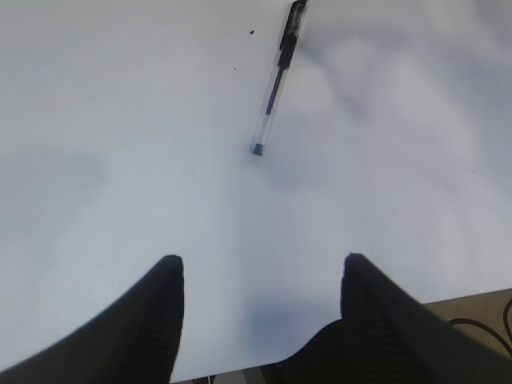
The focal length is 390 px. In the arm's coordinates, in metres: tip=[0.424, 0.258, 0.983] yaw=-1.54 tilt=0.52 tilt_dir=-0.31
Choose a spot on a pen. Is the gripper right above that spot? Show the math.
Pen: pixel (290, 35)
Spot straight below the gripper: (212, 246)
Offset right in the picture: about 0.065 m
Offset up in the picture: about 0.185 m
Picture right, in the arm's axes = (cos(yaw), sin(yaw)) = (cos(-1.54), sin(-1.54)) = (0.031, -1.000)
Picture up, in the arm's axes = (-sin(yaw), cos(yaw)) = (1.000, 0.031)
Move = offset right * picture right + offset up * picture up = 0.065 * (0.031, -1.000) + 0.185 * (1.000, 0.031) = (0.187, -0.059) m
Target = tip + move = (0.424, 0.258) + (0.187, -0.059) = (0.611, 0.199) m
Distance to move = sqrt(0.187^2 + (-0.059)^2) = 0.196 m
Lined up (within 0.02 m)? 0.196 >= 0.02, so no
